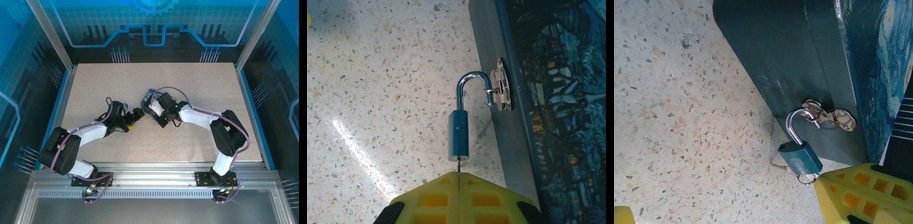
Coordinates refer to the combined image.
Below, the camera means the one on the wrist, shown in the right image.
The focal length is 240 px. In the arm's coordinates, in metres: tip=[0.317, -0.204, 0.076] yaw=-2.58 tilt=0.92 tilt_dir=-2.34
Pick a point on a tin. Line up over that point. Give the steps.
Tin: at (781, 39)
Where the gripper would land: (660, 173)
Error right in the image ≈ 0.049 m
Error up in the image ≈ 0.069 m
Image right, in the arm's axes = (cos(yaw), sin(yaw)) = (cos(-2.58), sin(-2.58)) = (-0.846, -0.533)
Image up, in the arm's axes = (-sin(yaw), cos(yaw)) = (0.533, -0.846)
Move = error right × image right + error up × image up = 0.049 × (-0.846, -0.533) + 0.069 × (0.533, -0.846) = (-0.005, -0.084) m
Goal = tip + move = (0.317, -0.204) + (-0.005, -0.084) = (0.312, -0.288) m
Length of the move = √((-0.005)² + (-0.084)²) = 0.084 m
Lined up before moving (within 0.02 m)? 0.084 ≥ 0.02, so no
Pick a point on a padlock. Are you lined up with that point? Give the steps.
Padlock: at (801, 155)
Where the gripper would land: (660, 173)
Error right in the image ≈ 0.080 m
Error up in the image ≈ -0.004 m
Image right, in the arm's axes = (cos(yaw), sin(yaw)) = (cos(-2.58), sin(-2.58)) = (-0.846, -0.533)
Image up, in the arm's axes = (-sin(yaw), cos(yaw)) = (0.533, -0.846)
Move = error right × image right + error up × image up = 0.080 × (-0.846, -0.533) + (-0.004) × (0.533, -0.846) = (-0.070, -0.039) m
Goal = tip + move = (0.317, -0.204) + (-0.070, -0.039) = (0.247, -0.243) m
Length of the move = √((-0.070)² + (-0.039)²) = 0.080 m
Lined up (within 0.02 m)? 0.080 ≥ 0.02, so no
